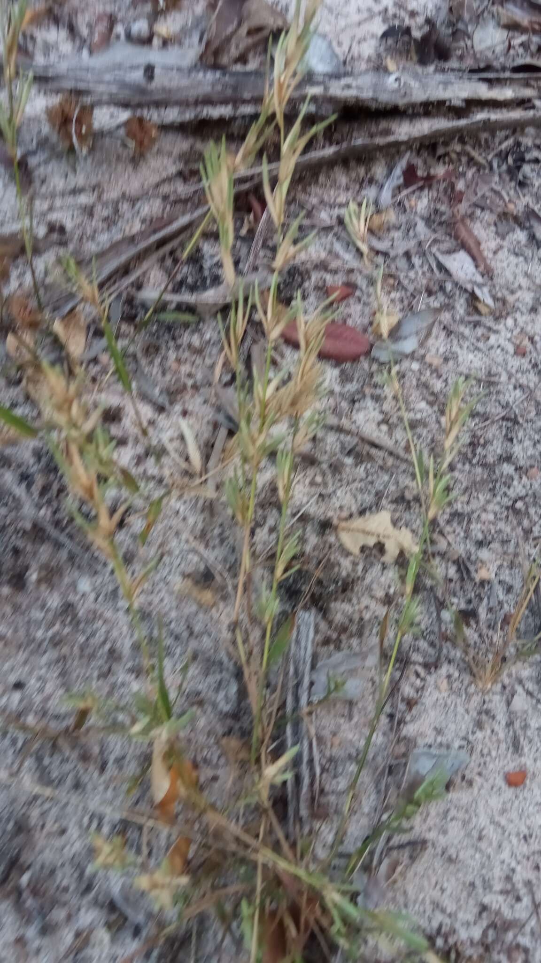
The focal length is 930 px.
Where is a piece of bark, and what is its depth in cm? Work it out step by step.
Location: (251, 89)
Edges: (35, 81), (536, 92)
Size in the image = √((536 - 35)² + (92 - 81)²) = 501 px
Actual size ≈ 34.3 cm
Distance = focal length × actual size / size in the image = 930 × 34.3 / 501 = 63.7 cm
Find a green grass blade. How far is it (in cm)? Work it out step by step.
Location: (117, 357)
Edges: (103, 319), (130, 394)
Size in the image = √((130 - 103)² + (394 - 319)²) = 80 px
Actual size ≈ 3.8 cm
Distance = focal length × actual size / size in the image = 930 × 3.8 / 80 = 44.2 cm
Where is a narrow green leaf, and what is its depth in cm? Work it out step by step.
Location: (162, 680)
Edges: (160, 619), (166, 721)
Size in the image = √((166 - 160)² + (721 - 619)²) = 102 px
Actual size ≈ 4.1 cm
Distance = focal length × actual size / size in the image = 930 × 4.1 / 102 = 37.4 cm
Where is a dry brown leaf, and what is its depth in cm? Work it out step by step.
Location: (169, 776)
Edges: (166, 732), (172, 818)
Size in the image = √((172 - 166)² + (818 - 732)²) = 86 px
Actual size ≈ 3.7 cm
Distance = focal length × actual size / size in the image = 930 × 3.7 / 86 = 40.0 cm
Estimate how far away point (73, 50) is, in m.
0.66
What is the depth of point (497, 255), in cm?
66.2
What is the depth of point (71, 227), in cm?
61.1
